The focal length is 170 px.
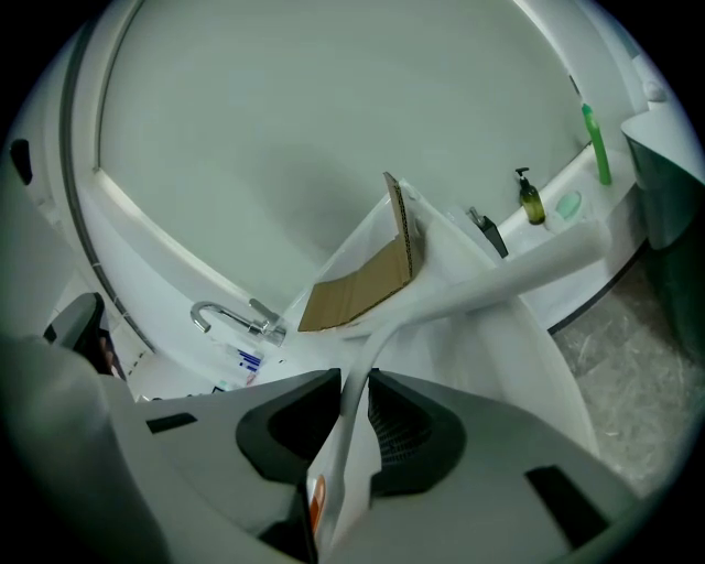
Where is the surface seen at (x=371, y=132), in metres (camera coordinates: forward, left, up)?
(0.333, -0.044, 0.375)

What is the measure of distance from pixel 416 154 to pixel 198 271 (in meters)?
0.97

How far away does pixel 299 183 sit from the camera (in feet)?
1.40

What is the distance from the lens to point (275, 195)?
451 mm

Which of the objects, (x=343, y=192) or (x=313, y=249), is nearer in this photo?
(x=343, y=192)

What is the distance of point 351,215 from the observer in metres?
0.47

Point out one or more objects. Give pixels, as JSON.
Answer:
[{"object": "squeegee", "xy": [354, 424]}]

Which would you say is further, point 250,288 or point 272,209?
point 250,288

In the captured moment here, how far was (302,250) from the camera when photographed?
0.56 metres

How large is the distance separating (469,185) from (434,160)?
0.13 meters

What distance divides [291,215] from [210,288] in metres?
0.53

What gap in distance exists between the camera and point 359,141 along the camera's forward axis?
34.9 centimetres

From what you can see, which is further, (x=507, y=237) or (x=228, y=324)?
(x=228, y=324)

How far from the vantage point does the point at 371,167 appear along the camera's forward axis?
0.39 meters

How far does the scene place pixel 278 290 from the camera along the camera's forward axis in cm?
68.1

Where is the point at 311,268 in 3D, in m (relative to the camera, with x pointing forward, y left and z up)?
(0.601, 0.158, 0.053)

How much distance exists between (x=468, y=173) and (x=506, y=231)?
245 mm

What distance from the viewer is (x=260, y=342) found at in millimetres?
630
